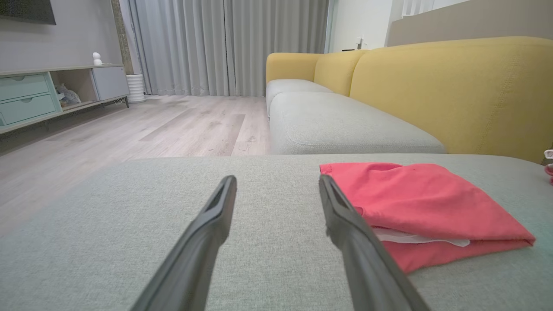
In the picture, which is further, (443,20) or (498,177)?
(443,20)

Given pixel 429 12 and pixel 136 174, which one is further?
pixel 429 12

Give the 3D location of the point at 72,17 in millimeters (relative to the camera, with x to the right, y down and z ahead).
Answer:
(-2102, -1526, 2034)

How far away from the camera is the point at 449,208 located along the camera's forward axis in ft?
0.748

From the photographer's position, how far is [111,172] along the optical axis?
39.9 centimetres

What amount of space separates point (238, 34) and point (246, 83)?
71.7 centimetres

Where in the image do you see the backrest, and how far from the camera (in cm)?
(453, 91), 71.3 cm

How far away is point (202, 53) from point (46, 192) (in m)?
2.985

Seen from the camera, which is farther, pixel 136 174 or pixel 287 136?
pixel 287 136

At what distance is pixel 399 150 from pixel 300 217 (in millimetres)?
544

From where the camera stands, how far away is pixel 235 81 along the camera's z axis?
3.466 metres

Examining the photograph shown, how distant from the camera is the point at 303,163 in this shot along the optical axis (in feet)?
1.367

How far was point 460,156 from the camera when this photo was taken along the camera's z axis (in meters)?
0.487

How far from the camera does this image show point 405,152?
2.176 ft

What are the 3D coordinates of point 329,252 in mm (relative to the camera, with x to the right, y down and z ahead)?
(55, 92, 219)

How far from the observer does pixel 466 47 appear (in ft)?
2.279

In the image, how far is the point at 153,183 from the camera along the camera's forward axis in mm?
344

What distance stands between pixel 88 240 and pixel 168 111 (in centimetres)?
253.5
